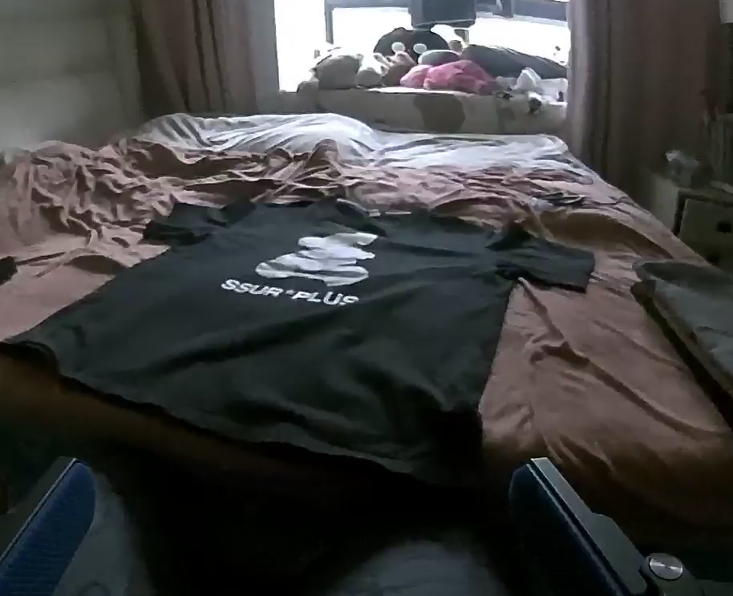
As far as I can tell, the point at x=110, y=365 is 42.8 cm from the camera.
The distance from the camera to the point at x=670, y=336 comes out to 57.3 cm.
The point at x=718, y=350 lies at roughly 48.0 cm from the camera.
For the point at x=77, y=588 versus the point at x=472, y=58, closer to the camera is the point at x=77, y=588.
